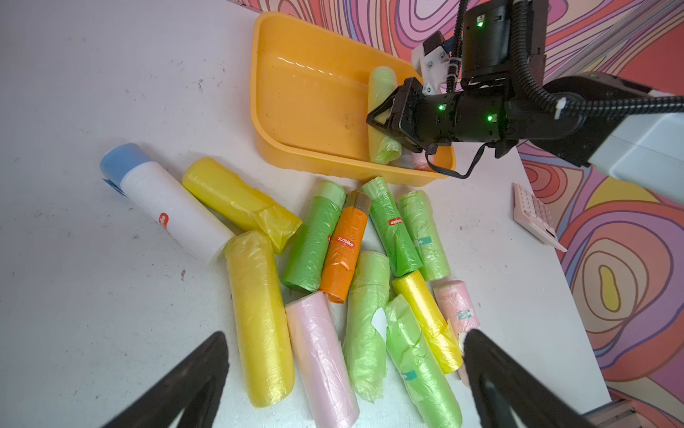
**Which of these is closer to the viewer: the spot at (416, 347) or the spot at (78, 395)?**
the spot at (78, 395)

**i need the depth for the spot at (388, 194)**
37.5 cm

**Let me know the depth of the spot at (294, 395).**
27.0 cm

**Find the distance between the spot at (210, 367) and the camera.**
8.6 cm

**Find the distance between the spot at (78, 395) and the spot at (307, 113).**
40.8 cm

